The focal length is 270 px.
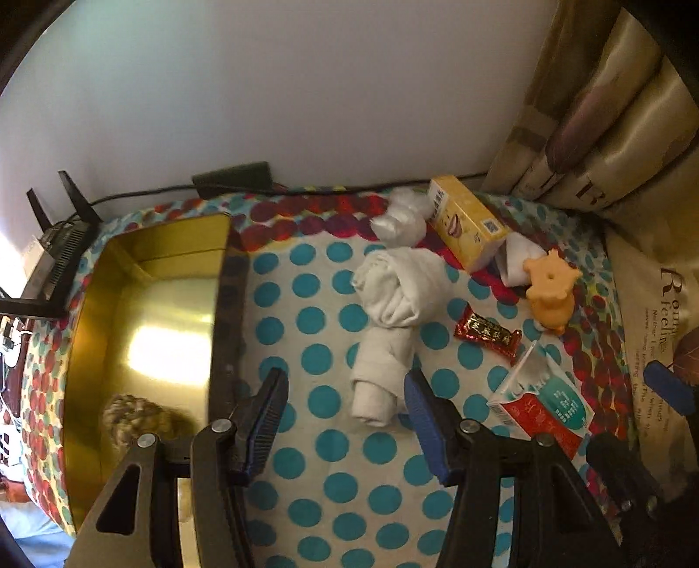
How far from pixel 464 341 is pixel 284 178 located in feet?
0.863

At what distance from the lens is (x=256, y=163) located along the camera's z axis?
267 mm

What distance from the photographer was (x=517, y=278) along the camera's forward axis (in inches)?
8.12

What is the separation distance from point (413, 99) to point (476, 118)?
77 millimetres

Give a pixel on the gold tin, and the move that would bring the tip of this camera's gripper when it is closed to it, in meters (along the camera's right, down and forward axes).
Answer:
[144, 271], offset (-0.212, -0.067, 0.094)

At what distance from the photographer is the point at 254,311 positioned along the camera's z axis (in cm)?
21.5

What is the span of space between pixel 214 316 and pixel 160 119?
24.1 centimetres

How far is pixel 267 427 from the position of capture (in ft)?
0.275

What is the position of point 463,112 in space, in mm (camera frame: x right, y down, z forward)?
(127, -204, 214)

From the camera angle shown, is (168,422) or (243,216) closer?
(168,422)

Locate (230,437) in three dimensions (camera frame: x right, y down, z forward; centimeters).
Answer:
(-3.6, 4.2, 7.0)

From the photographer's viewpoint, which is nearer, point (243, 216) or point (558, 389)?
point (558, 389)

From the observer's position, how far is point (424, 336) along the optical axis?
20.8 cm

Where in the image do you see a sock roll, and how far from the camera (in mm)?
(382,376), 157 mm

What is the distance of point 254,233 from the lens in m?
0.253

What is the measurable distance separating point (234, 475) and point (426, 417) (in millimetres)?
65

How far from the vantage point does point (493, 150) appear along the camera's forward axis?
25.0 cm

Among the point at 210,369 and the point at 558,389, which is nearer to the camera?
the point at 210,369

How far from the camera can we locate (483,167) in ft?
0.894
